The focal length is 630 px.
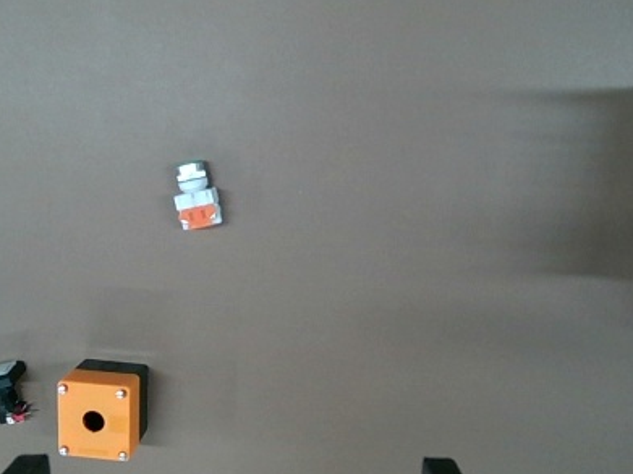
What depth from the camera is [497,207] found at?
60.5 centimetres

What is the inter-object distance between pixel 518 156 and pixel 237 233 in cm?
27.6

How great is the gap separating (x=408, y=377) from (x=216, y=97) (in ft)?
1.10

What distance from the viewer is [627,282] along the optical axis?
613 mm

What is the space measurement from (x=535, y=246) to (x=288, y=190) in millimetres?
240

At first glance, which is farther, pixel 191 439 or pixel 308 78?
pixel 191 439

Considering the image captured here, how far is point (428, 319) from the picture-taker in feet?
2.04

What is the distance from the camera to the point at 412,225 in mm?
610

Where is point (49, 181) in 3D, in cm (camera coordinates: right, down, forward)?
(-26.7, -5.5, 61.1)

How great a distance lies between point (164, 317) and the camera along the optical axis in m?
0.63

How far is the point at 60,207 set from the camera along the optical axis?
615 millimetres

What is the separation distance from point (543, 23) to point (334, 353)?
14.30 inches

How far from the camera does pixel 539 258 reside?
612 millimetres

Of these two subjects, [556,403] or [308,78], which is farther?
[556,403]

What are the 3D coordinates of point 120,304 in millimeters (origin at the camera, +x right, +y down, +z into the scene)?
(-201, 70, 629)

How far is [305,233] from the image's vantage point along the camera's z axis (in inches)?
24.14

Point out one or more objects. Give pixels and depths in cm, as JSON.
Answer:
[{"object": "orange box", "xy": [101, 410], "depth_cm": 58.0}]

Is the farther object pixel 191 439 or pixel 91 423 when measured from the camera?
pixel 191 439
